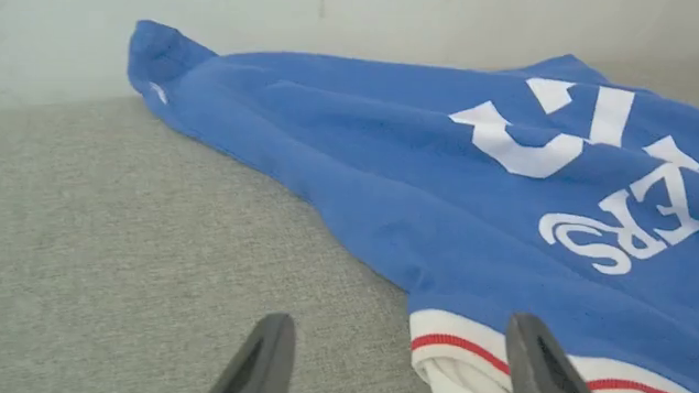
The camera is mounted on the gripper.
In this photo, of the surface at (621, 141) and the surface at (7, 58), the one closer to the camera is the surface at (621, 141).
Looking through the camera, the surface at (28, 375) is about 18 centimeters away.
From where the picture was taken, the surface at (115, 63) is about 45 centimeters away.
Between the surface at (549, 188) and the surface at (362, 82), the one closer to the camera is the surface at (549, 188).
The estimated depth of the surface at (642, 339) from the camera is 17 centimeters.
